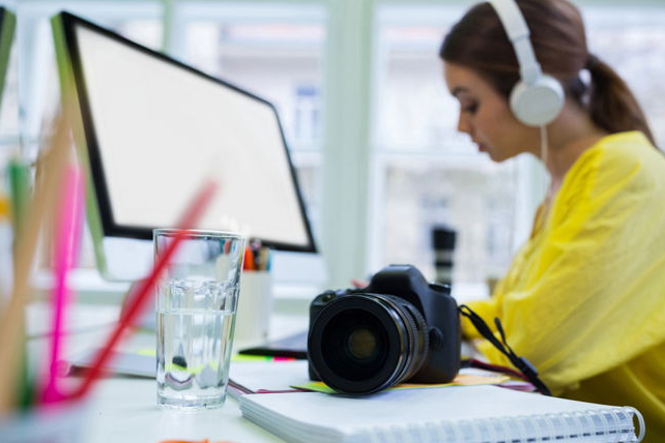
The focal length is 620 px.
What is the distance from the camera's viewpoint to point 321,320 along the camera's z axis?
51 cm

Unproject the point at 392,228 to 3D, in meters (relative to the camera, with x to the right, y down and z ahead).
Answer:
(0.20, 0.02, 2.03)

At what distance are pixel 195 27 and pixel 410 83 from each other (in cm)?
75

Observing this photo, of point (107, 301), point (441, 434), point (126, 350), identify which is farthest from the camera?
point (107, 301)

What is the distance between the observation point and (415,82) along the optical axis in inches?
81.5

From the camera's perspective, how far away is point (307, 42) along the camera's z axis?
207cm

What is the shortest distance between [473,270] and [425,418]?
5.53 ft

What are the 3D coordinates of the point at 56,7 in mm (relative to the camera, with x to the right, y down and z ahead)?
(-937, -726, 2115)

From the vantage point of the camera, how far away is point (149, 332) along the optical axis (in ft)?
3.14

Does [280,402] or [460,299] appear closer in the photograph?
[280,402]

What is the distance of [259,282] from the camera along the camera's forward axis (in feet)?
2.92

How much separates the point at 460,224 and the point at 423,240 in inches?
5.3

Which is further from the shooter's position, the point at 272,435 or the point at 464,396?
the point at 464,396

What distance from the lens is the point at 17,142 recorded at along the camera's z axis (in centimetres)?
28

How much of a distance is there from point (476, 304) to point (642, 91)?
4.25ft

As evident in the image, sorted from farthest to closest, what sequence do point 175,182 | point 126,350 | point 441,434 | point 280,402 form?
point 175,182, point 126,350, point 280,402, point 441,434

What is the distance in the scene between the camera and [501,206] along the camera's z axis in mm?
2020

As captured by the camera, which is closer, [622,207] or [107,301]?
[622,207]

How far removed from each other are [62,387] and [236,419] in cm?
26

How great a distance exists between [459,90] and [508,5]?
182 millimetres

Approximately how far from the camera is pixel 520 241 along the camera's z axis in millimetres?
1992

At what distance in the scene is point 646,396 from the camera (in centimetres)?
83

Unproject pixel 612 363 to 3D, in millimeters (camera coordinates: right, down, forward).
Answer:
(353, 180, 774)
